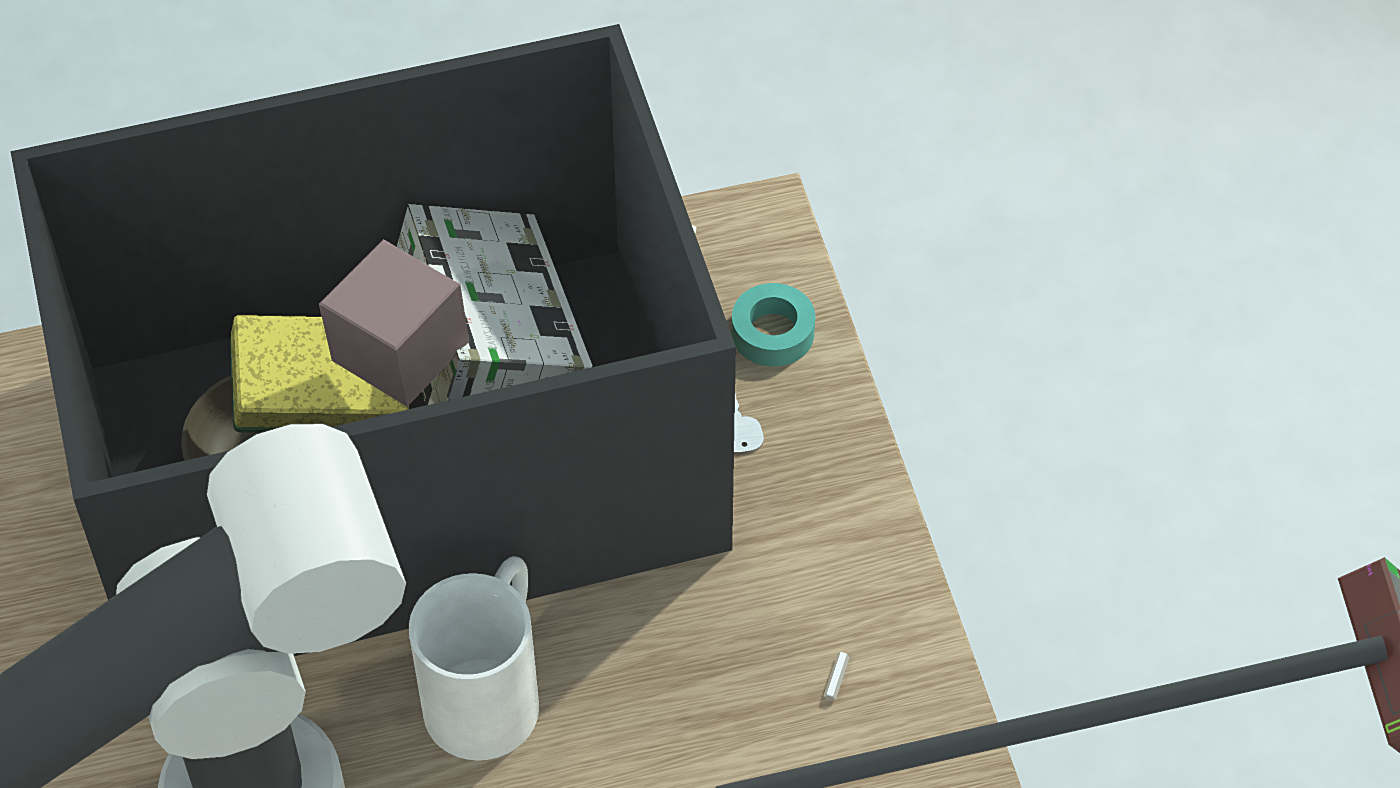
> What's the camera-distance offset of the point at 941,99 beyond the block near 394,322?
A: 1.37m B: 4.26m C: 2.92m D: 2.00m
A: 1.37m
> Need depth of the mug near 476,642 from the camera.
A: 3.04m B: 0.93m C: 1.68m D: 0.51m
C: 1.68m
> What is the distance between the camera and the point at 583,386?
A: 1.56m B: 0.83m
A: 1.56m
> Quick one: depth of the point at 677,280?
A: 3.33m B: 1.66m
B: 1.66m
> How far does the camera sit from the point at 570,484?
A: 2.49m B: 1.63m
B: 1.63m
